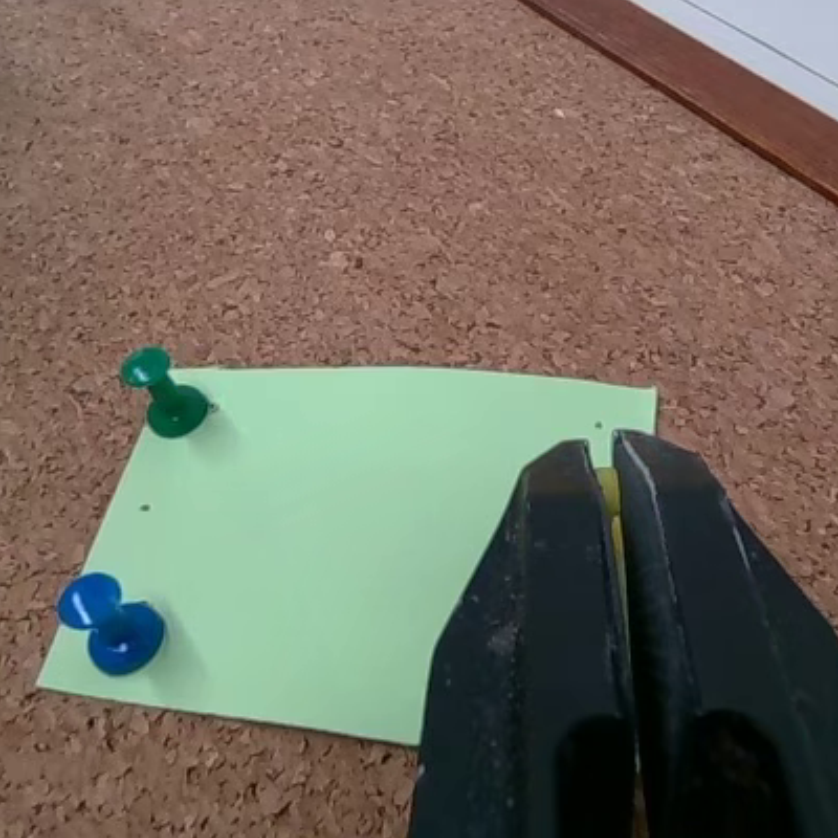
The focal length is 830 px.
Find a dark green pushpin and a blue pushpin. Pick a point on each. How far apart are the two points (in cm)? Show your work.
Dark green pushpin: pixel (168, 399), depth ~ 11.9 cm
Blue pushpin: pixel (114, 625), depth ~ 9.9 cm
Offset across the image ~ 2.7 cm
Depth offset = 11.9 - 9.9 = 2.0 cm
Total distance = sqrt(offset across the image**2 + depth offset**2) = sqrt(2.7**2 + 2.0**2) = 3.4 cm
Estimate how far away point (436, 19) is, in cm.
19.5
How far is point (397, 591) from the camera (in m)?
0.106
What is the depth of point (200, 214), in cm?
15.2
